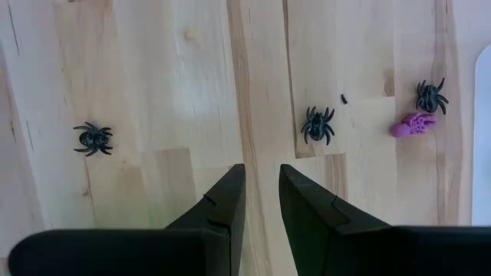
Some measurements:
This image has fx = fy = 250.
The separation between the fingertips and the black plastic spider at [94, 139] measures 160 millimetres.
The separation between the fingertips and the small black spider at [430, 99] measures 178 millimetres.
